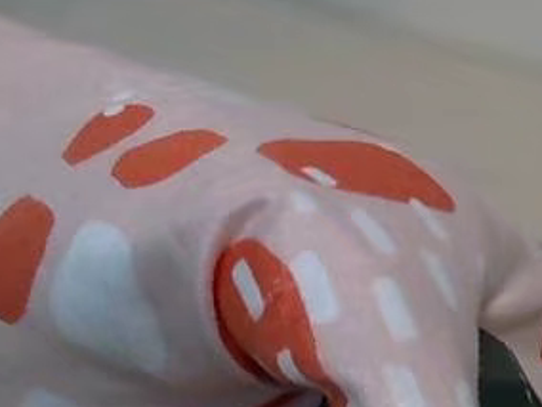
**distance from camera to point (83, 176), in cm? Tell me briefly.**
Relative to the camera, point (83, 176) sits at a depth of 13.1 cm.

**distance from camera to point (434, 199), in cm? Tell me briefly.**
Relative to the camera, point (434, 199) sits at a depth of 9.9 cm.

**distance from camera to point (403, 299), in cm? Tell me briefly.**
Relative to the camera, point (403, 299) sits at a depth of 7.2 cm.

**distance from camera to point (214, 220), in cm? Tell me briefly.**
Relative to the camera, point (214, 220) sits at a depth of 9.0 cm.

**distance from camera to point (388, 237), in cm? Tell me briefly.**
Relative to the camera, point (388, 237) sits at a depth of 8.1 cm.

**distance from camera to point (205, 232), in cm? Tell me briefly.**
Relative to the camera, point (205, 232) sits at a depth of 9.0 cm.

